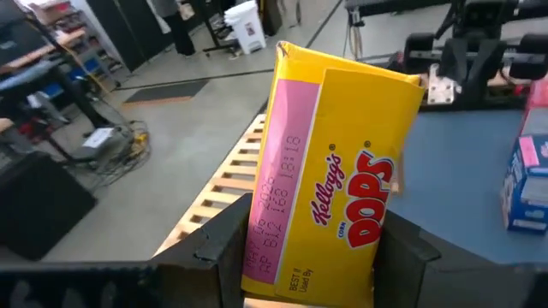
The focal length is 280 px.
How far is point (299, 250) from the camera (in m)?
0.08
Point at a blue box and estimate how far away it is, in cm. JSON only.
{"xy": [524, 193], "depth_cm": 34.3}
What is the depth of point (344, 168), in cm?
7.5
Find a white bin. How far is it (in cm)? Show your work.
Location: (242, 20)
Endpoints: (235, 33), (260, 22)
Apparent size = √((260 − 235)² + (33 − 22)²) = 27 px
True size ≈ 36.6 cm
Distance from the camera = focal length × true size ÷ apparent size = 280 × 36.6 ÷ 27 = 379.6 cm
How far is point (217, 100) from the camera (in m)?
3.15
